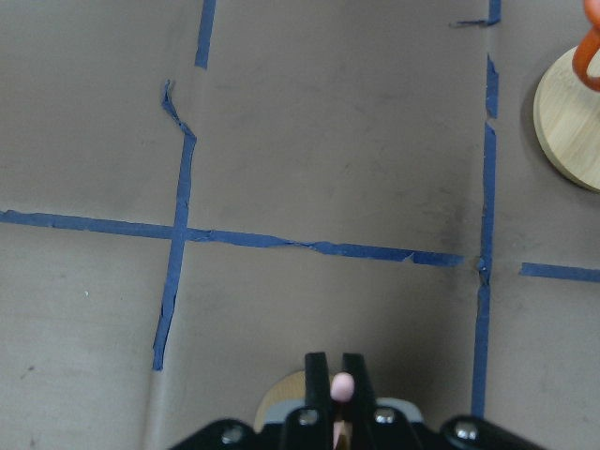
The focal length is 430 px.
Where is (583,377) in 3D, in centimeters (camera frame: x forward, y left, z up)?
(32.7, -21.1, -11.8)

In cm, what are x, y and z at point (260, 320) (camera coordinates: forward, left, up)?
(32.5, 3.4, -7.4)

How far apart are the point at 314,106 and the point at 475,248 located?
16.9 cm

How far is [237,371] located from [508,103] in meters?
0.30

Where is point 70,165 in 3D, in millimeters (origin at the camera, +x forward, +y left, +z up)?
(335, 182, 44)

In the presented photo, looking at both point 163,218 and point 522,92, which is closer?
point 163,218

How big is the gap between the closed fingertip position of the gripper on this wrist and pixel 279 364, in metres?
0.17

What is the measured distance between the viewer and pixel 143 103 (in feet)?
1.12

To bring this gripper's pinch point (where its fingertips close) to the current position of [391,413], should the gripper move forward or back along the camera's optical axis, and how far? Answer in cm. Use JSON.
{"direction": "back", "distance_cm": 4.6}

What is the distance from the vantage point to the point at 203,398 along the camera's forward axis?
12.47 inches

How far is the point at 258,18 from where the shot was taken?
35.4 cm

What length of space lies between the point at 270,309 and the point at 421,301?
0.12 meters

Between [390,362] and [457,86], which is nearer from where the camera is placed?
[390,362]

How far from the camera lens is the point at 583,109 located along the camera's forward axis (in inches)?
13.40

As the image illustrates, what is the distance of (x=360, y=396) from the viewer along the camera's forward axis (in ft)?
0.42

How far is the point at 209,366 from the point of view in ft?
1.05

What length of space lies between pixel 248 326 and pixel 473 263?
179 millimetres

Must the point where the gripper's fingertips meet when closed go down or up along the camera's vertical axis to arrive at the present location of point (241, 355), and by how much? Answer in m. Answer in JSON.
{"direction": "down", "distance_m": 0.039}

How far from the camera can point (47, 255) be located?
0.33 meters

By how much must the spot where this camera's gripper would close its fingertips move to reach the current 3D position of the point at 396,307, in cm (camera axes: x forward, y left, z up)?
(16.9, -5.8, -0.5)

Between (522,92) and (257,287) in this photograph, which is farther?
(522,92)

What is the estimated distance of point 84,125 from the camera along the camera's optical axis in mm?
339

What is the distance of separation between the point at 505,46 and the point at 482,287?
200 millimetres

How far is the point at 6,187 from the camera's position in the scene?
33.1cm

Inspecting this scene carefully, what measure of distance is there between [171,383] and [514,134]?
1.079ft
